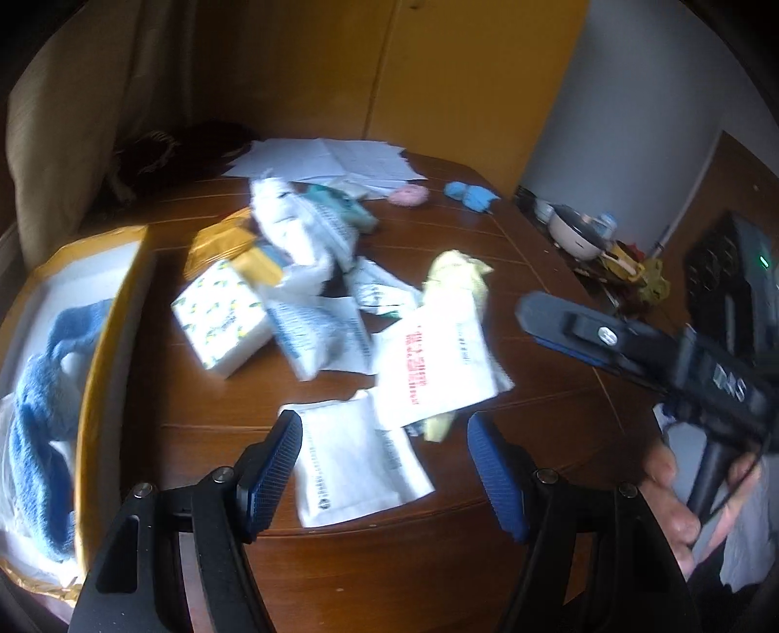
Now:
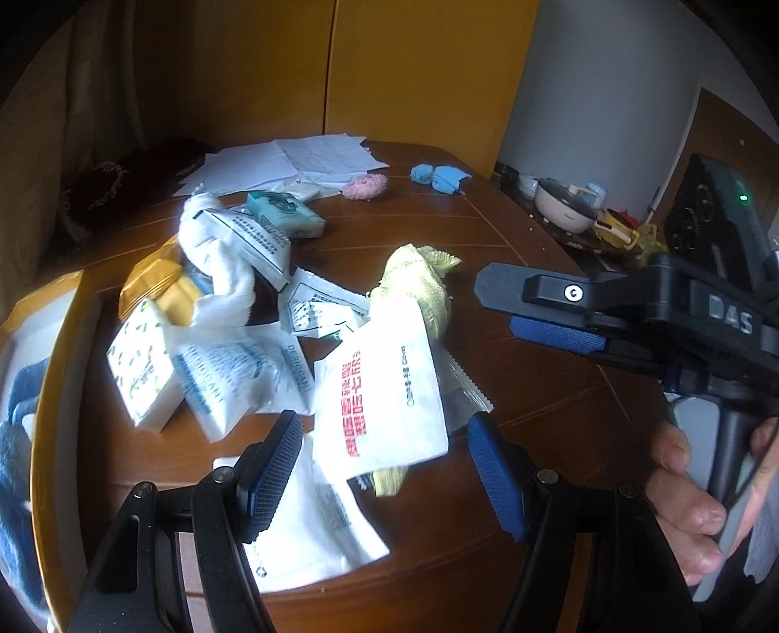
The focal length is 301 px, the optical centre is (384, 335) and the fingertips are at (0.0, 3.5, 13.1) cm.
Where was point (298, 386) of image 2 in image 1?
[362, 350]
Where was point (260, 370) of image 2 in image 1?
[336, 331]
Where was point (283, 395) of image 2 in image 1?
[351, 355]
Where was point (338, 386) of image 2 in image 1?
[402, 350]
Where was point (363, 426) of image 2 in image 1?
[425, 380]
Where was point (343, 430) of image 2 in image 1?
[408, 383]
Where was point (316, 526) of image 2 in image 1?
[374, 463]
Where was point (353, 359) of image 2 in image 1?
[415, 330]
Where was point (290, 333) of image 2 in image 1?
[356, 308]
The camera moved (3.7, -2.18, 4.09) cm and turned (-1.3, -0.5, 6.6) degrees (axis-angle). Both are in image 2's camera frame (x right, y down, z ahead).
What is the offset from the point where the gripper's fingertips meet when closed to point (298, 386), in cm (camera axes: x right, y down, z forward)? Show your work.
In image 1: (362, 350)
Lens distortion: small
With the camera's turn undone = (362, 350) rotated by (1.3, 0.5, -6.6) degrees = (366, 345)
Disparity in x = 366 - 298 = 68 px
Pixels from centre = 366 - 384 = -18 px
Depth = (focal length × move right - pixels from centre × move ahead) / disparity = (301 × 3.7 - (-18) × 4.09) / 68 = (1113.7 - (-73.62)) / 68 = 1187.32 / 68 = 17.5 cm
Right of the camera ≈ -5.2 cm
Down from the camera ≈ 3.1 cm
From the fingertips = (right, down, depth) - fingertips = (-5.2, 3.1, 17.5) - (0.0, 3.5, 13.1) = (-5.2, -0.4, 4.4) cm
If I closed now, would that point be between the fingertips? no
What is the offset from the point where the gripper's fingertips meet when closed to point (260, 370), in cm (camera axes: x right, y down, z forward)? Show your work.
In image 1: (336, 331)
Lens distortion: too large to triangulate
Depth ≈ 14.2 cm
Right of the camera ≈ -6.3 cm
Down from the camera ≈ 1.8 cm
From the fingertips = (right, down, depth) - fingertips = (-6.3, 1.8, 14.2) - (0.0, 3.5, 13.1) = (-6.3, -1.7, 1.1) cm
If I closed now, would that point be between the fingertips? no
